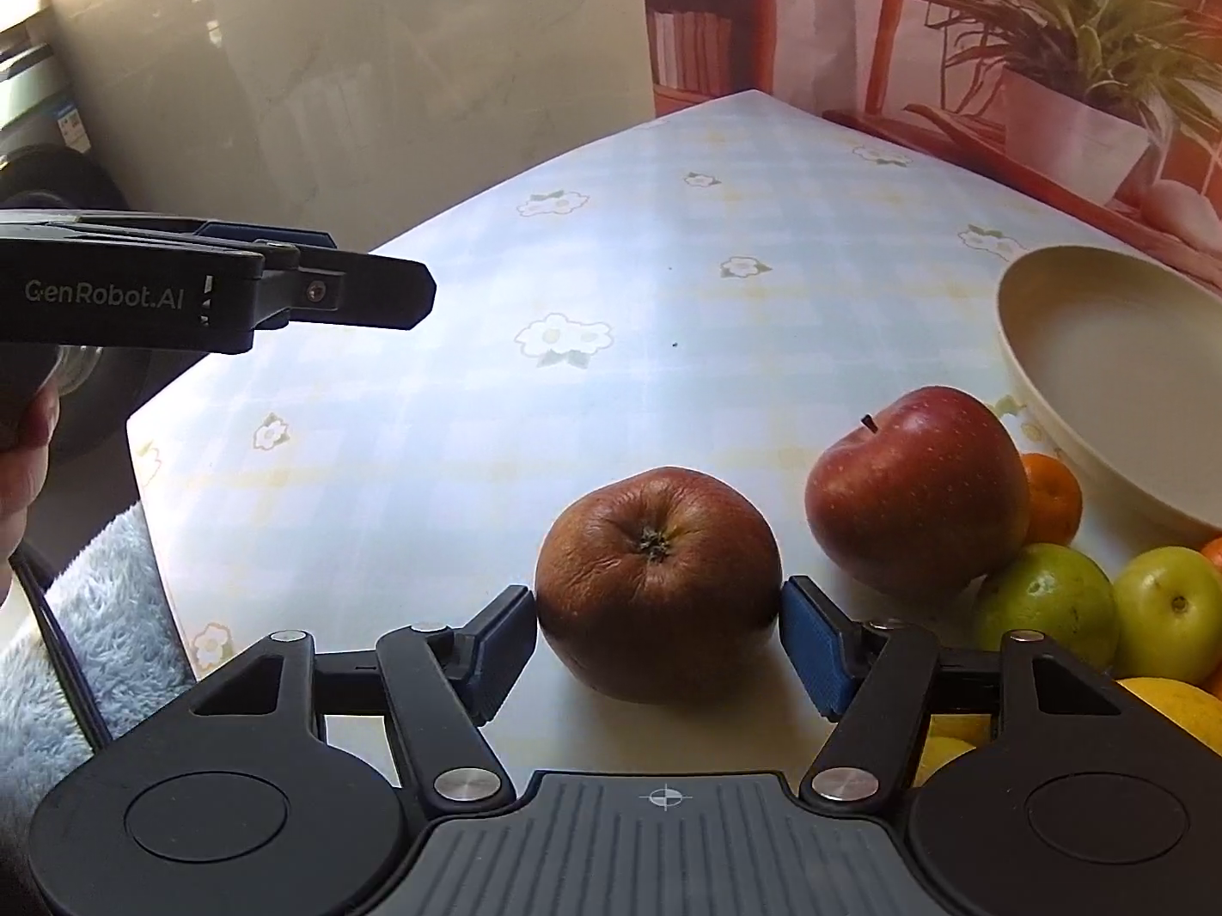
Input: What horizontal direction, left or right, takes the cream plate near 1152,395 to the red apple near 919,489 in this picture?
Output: left
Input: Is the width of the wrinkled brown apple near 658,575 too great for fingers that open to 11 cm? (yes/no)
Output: No.
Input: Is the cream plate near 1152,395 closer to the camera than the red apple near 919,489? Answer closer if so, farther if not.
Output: farther
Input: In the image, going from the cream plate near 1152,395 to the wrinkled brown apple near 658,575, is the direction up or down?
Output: down
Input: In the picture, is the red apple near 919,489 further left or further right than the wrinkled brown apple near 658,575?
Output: right
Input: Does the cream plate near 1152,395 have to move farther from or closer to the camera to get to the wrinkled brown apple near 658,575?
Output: closer
